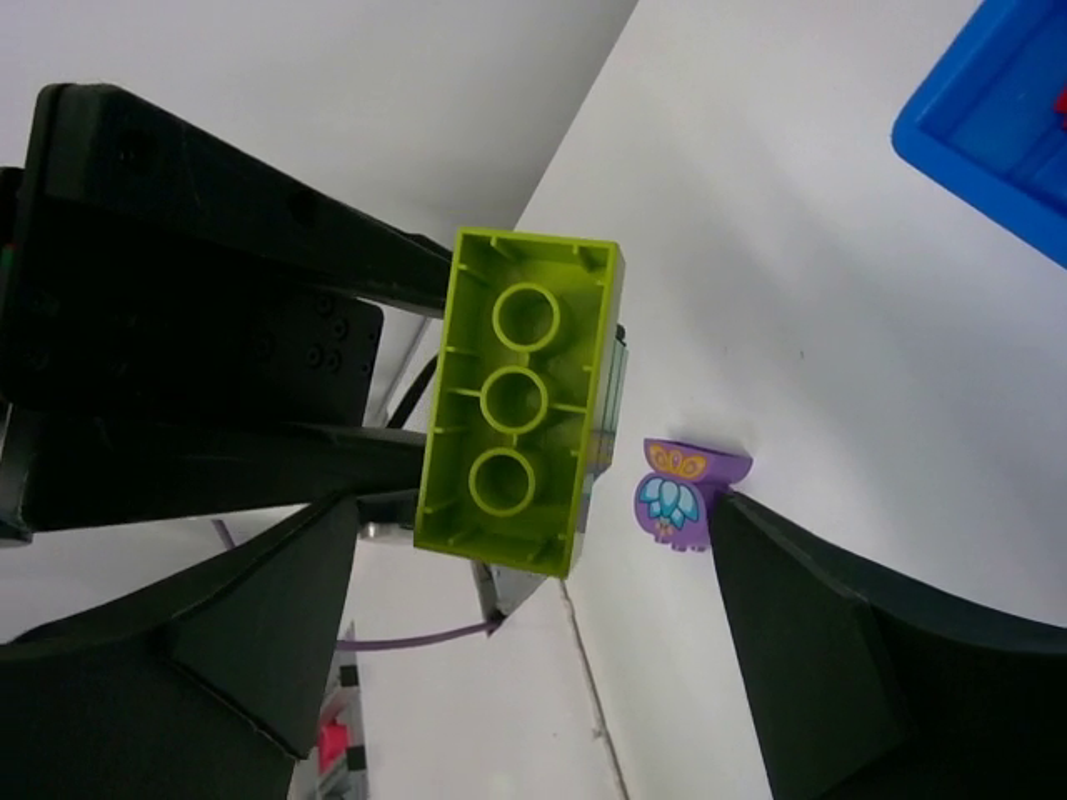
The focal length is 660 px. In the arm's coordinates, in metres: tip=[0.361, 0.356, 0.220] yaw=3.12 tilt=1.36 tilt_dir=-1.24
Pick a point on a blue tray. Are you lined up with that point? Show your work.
Blue tray: pixel (979, 125)
Going straight down, the gripper lands at: (533, 503)
Error right in the image ≈ 0.048 m
Error up in the image ≈ 0.147 m
Image right, in the arm's axes = (cos(yaw), sin(yaw)) = (cos(3.12), sin(3.12)) = (-1.000, 0.022)
Image up, in the arm's axes = (-sin(yaw), cos(yaw)) = (-0.022, -1.000)
Move = error right × image right + error up × image up = 0.048 × (-1.000, 0.022) + 0.147 × (-0.022, -1.000) = (-0.051, -0.146) m
Target = tip + move = (0.361, 0.356) + (-0.051, -0.146) = (0.310, 0.210) m
Length of the move = √((-0.051)² + (-0.146)²) = 0.155 m
Lined up (within 0.02 m)? 0.155 ≥ 0.02, so no
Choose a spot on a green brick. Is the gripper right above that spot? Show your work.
Green brick: pixel (530, 312)
Going straight down, the gripper lands at: (533, 503)
Error right in the image ≈ 0.024 m
Error up in the image ≈ 0.034 m
Image right, in the arm's axes = (cos(yaw), sin(yaw)) = (cos(3.12), sin(3.12)) = (-1.000, 0.022)
Image up, in the arm's axes = (-sin(yaw), cos(yaw)) = (-0.022, -1.000)
Move = error right × image right + error up × image up = 0.024 × (-1.000, 0.022) + 0.034 × (-0.022, -1.000) = (-0.025, -0.033) m
Target = tip + move = (0.361, 0.356) + (-0.025, -0.033) = (0.336, 0.323) m
Length of the move = √((-0.025)² + (-0.033)²) = 0.041 m
Lined up (within 0.02 m)? 0.041 ≥ 0.02, so no
